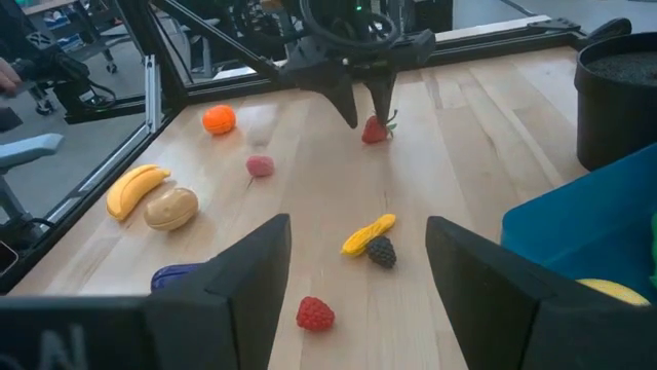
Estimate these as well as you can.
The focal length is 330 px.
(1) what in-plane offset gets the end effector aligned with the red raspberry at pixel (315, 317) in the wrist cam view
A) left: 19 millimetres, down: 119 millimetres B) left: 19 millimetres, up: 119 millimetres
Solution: A
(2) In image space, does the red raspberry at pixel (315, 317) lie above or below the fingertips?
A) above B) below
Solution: B
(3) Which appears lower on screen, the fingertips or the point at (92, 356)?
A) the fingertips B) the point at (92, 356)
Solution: B
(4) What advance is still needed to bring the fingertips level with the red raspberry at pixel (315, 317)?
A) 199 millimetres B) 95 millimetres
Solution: B
